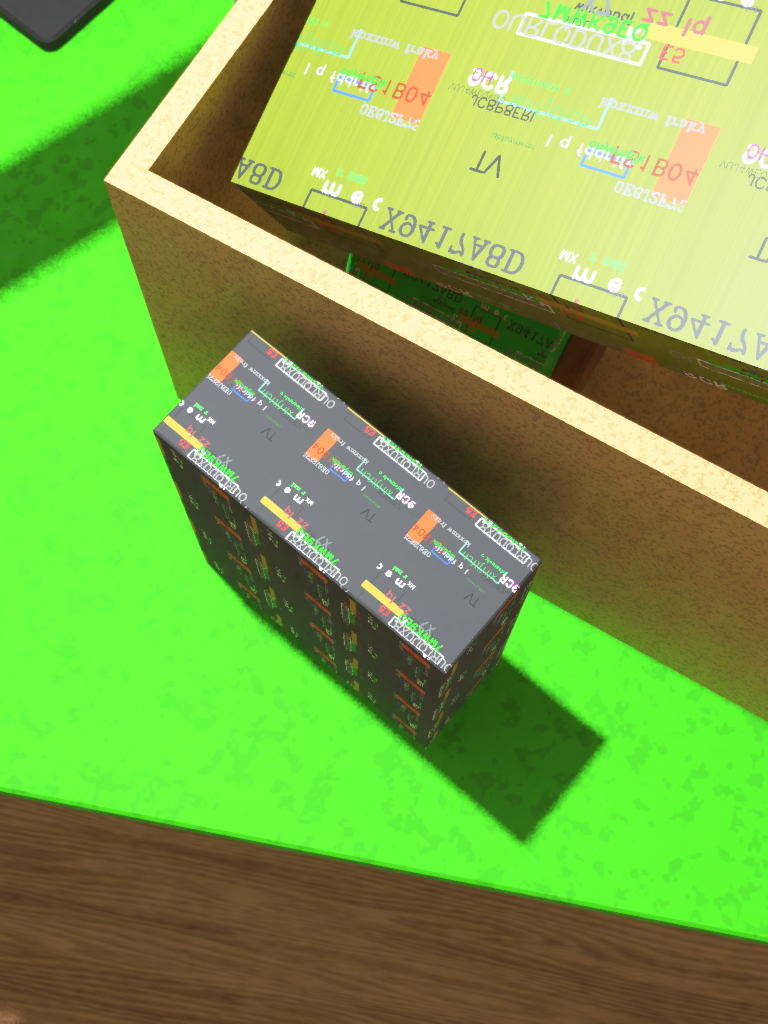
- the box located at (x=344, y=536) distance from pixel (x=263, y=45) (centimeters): 22.5
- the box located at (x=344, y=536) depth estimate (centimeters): 52.3
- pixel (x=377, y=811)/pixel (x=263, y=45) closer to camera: pixel (x=263, y=45)
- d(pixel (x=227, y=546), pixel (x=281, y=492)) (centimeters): 10.7
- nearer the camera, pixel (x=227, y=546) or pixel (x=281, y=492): pixel (x=281, y=492)
